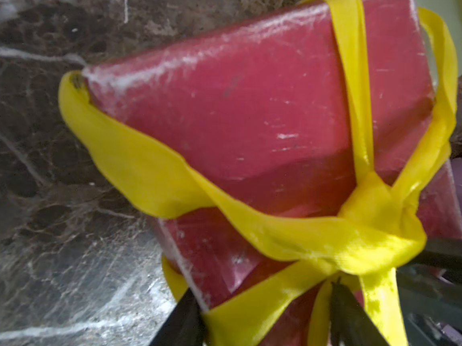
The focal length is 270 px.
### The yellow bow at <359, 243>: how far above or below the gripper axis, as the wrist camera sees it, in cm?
Up: 3.1cm.

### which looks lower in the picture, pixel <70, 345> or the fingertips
Pixel <70, 345>.

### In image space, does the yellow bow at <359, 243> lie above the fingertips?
Yes.

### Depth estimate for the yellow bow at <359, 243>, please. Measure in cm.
7.6cm.

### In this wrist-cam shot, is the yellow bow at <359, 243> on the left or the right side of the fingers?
Right.

